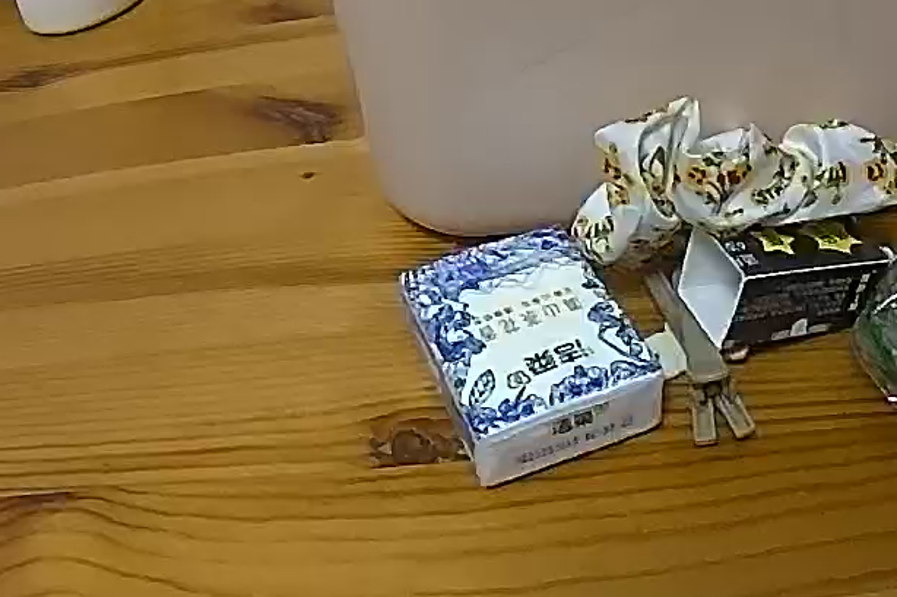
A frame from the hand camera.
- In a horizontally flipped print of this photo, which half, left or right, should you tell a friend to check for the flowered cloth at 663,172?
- left
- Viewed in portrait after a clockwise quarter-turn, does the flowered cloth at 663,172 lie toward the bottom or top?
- bottom
